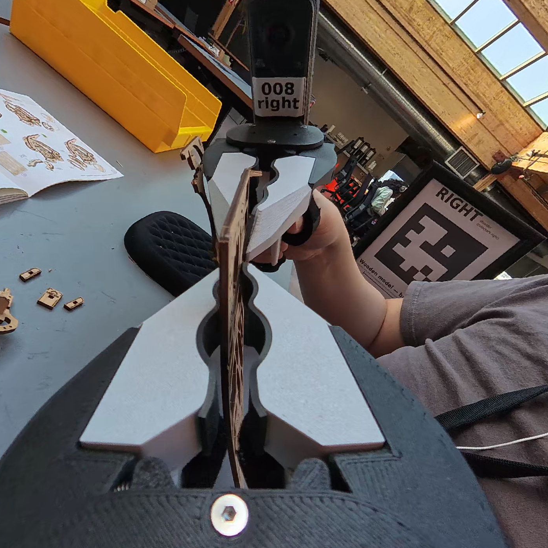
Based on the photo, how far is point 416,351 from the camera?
0.338m

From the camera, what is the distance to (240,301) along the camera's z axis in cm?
12.9

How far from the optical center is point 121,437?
0.197ft

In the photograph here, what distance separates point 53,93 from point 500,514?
624mm

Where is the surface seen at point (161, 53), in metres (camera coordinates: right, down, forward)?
(-0.220, -0.421, 0.617)

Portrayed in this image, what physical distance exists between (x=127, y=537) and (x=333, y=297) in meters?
0.367

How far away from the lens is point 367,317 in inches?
16.47

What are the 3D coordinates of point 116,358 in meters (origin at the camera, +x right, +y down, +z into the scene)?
(-0.042, 0.023, 0.079)

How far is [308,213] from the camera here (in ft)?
0.749

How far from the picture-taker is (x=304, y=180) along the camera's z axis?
194 millimetres

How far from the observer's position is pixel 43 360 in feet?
0.554

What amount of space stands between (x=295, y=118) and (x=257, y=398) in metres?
0.247

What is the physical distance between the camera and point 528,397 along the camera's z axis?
0.249 m

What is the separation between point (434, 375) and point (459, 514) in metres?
0.280

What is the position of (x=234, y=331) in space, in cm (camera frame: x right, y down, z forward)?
(-1.5, 2.2, 11.4)

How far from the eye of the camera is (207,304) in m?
0.103
